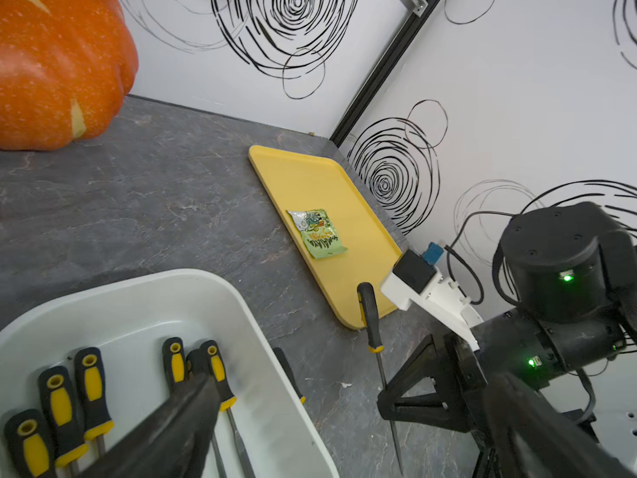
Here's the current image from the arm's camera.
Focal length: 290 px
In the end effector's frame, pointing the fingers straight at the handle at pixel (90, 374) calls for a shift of 20 centimeters left and 11 centimeters down.
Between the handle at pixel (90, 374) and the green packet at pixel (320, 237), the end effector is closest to the handle.
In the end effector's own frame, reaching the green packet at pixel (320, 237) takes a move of 5 centimeters left, 17 centimeters down and 39 centimeters forward.
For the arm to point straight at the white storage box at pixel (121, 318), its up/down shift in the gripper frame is 9 centimeters down.
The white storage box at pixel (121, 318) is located 25 centimeters from the end effector's fingertips.
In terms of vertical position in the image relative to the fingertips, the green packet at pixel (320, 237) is further up.
